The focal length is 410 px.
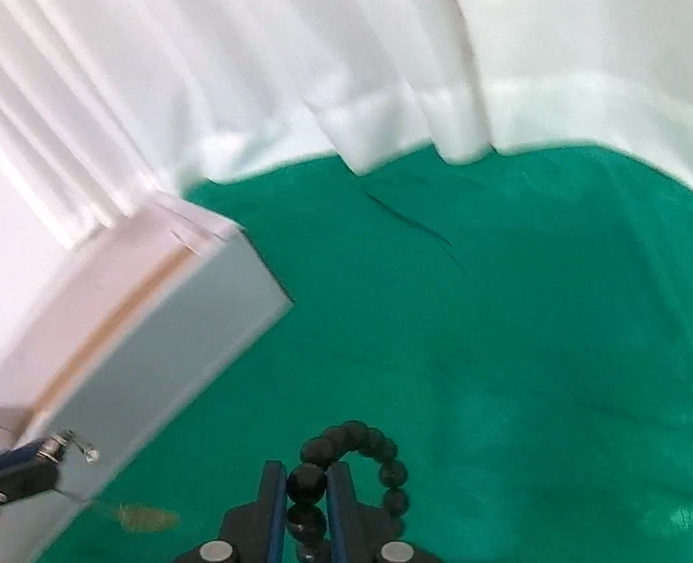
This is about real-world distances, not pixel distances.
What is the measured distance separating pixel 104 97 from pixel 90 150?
25.1cm

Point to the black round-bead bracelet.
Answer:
[363,456]

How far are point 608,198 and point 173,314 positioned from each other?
1.347ft

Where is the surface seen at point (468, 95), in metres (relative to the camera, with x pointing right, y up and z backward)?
(0.142, 0.219, -0.419)

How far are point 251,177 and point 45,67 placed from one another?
0.571 metres

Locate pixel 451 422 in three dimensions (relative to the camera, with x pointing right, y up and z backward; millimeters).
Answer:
(69, -88, -244)

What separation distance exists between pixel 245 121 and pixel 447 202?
14.95 inches

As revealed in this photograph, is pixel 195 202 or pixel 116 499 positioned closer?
pixel 116 499

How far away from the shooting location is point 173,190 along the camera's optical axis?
0.760m

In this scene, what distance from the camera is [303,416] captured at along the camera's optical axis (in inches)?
11.56

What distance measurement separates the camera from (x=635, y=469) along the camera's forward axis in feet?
0.558

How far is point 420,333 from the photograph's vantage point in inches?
12.12

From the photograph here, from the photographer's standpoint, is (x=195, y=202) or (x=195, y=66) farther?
(x=195, y=202)

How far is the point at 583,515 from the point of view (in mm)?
167

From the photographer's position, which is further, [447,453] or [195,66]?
[195,66]

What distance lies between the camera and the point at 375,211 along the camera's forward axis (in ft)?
1.487

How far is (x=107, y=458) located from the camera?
319 mm

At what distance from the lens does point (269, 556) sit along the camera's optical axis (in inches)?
2.47
